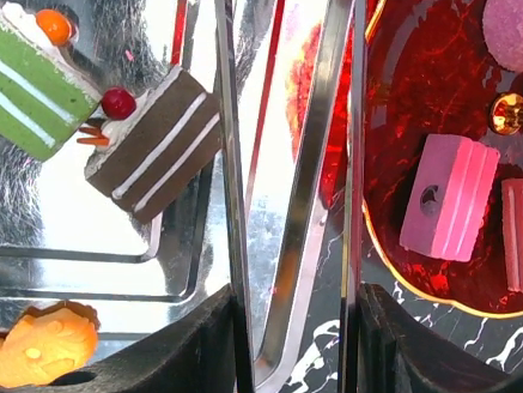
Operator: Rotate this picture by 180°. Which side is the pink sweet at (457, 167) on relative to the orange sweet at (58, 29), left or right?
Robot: left
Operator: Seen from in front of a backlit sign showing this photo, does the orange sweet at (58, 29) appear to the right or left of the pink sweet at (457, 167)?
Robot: left
